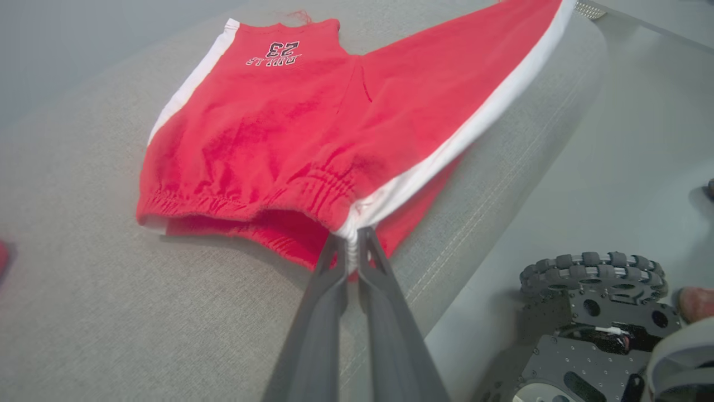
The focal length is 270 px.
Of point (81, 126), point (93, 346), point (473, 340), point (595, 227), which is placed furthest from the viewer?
point (595, 227)

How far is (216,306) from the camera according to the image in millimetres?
192

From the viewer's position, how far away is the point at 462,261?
0.233 m

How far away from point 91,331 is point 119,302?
24 millimetres

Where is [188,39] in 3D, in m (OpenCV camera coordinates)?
(-0.223, -0.233, 0.356)

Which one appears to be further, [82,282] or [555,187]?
[555,187]

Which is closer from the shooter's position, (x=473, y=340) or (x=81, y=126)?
(x=81, y=126)

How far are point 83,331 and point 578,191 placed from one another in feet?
2.800

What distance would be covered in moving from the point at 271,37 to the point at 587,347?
574mm

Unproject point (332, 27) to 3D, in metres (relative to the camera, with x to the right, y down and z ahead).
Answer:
(-0.029, -0.233, 0.340)

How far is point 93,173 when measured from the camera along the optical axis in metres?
0.236

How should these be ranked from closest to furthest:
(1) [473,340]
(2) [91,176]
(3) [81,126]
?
1. (2) [91,176]
2. (3) [81,126]
3. (1) [473,340]

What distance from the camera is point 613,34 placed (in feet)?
3.354

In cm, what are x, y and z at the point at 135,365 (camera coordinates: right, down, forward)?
(-14.3, 9.9, 17.3)

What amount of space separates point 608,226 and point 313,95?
2.271 feet

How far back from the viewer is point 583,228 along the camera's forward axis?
58.5 centimetres

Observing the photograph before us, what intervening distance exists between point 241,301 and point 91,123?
0.257m

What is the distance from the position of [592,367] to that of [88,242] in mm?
565

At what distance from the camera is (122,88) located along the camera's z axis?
301 mm

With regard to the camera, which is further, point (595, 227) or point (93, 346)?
point (595, 227)

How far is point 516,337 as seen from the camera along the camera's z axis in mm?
492

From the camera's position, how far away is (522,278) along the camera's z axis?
1.544 feet

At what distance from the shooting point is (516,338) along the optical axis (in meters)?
0.491
